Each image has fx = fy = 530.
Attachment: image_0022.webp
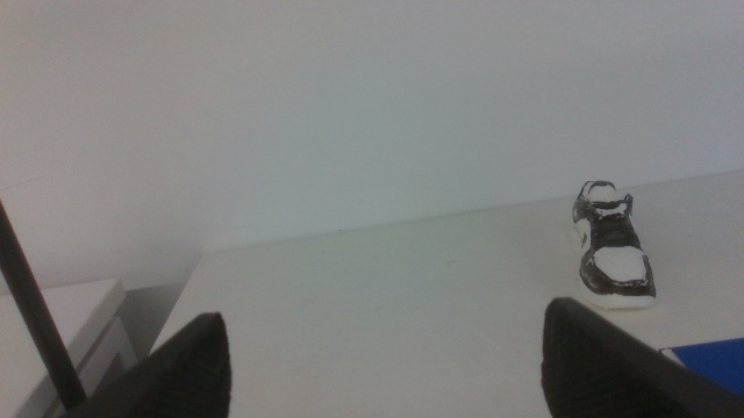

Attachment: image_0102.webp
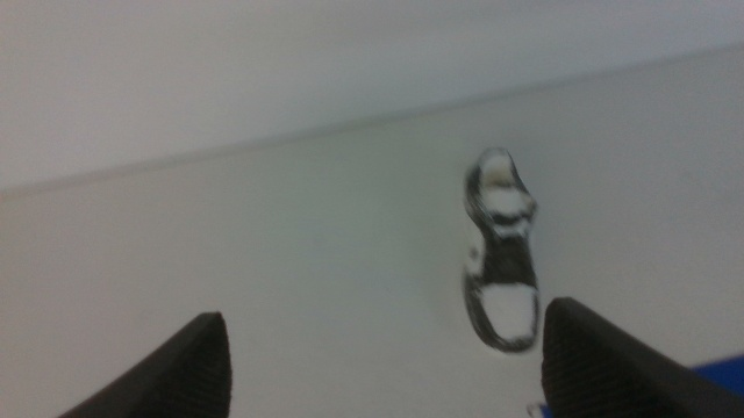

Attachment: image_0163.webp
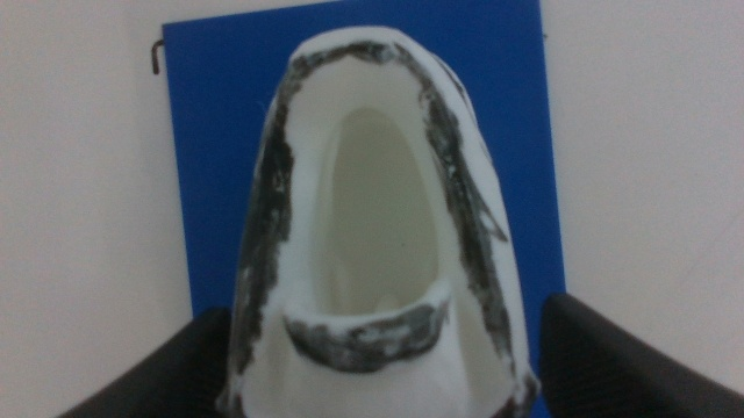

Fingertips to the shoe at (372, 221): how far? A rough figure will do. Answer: around 3 cm
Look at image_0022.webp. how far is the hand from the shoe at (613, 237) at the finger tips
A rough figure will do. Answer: around 39 cm
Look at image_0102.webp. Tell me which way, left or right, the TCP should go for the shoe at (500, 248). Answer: right
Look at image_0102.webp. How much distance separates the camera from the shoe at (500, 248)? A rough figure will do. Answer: around 38 cm
